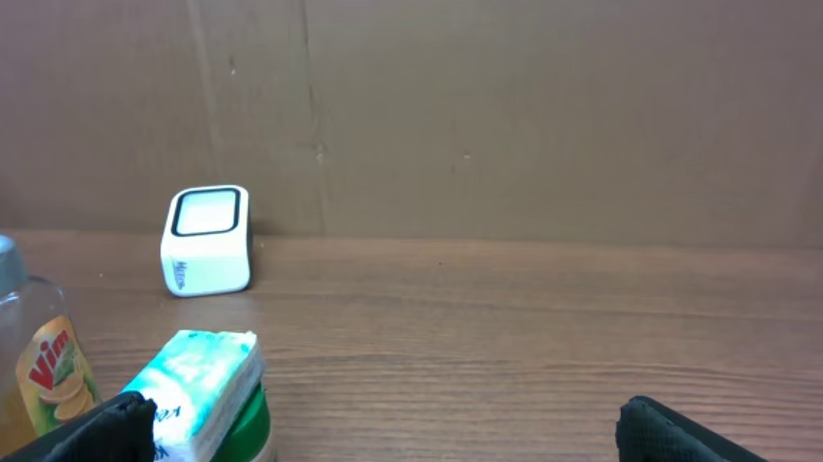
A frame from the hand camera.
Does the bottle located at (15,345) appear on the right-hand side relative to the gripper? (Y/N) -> N
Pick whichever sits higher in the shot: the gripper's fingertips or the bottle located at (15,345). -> In the shot, the bottle located at (15,345) appears higher than the gripper's fingertips.
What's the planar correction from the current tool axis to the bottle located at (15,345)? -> The gripper should go 0.209 meters to the left and 0.080 meters down.
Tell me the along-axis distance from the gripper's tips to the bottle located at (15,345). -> I'd say 0.133 meters.
